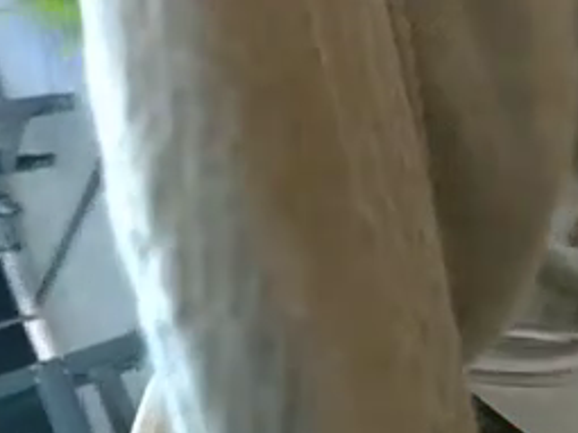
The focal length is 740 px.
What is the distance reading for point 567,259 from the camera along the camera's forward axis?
0.240 m

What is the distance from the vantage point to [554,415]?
0.254 m

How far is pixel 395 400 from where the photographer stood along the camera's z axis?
0.181ft

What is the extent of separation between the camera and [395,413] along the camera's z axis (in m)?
0.055

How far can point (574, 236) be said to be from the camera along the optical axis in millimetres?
234

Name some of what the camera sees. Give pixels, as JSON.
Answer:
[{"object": "hat", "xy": [307, 207]}]
